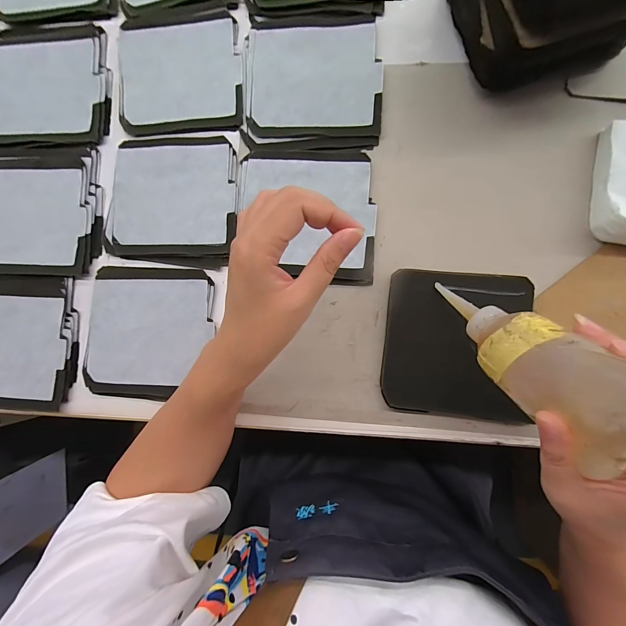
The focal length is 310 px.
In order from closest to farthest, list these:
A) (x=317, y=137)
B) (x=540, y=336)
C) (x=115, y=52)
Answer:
(x=540, y=336) → (x=317, y=137) → (x=115, y=52)

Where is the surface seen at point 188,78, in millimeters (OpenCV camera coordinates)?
(-137, -256, 346)

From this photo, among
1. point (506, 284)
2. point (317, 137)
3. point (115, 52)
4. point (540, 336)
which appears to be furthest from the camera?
point (115, 52)

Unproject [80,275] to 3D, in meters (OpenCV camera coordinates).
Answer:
(-0.251, -0.040, 0.339)

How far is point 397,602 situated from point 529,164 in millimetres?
385

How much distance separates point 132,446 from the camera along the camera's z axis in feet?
0.956

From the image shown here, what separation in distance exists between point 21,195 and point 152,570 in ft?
1.277

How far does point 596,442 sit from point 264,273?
0.638 ft

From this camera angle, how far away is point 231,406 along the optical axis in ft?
0.819

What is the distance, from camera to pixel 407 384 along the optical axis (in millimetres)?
293

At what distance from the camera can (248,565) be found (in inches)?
9.61

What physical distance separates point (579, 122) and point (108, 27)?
510 millimetres

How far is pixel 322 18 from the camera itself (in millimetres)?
340

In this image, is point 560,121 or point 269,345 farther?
point 560,121

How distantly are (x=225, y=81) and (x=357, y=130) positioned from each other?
0.504 ft

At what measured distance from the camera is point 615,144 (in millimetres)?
275

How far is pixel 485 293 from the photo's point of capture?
0.290 meters

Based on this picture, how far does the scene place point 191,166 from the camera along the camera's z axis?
33.5cm

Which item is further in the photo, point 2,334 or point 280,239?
point 2,334

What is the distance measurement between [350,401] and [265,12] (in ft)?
1.387

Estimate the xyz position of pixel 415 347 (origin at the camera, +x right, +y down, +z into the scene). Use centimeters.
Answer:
(9.8, 3.4, 29.6)

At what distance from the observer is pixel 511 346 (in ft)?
0.646

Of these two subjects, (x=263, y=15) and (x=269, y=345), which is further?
(x=263, y=15)
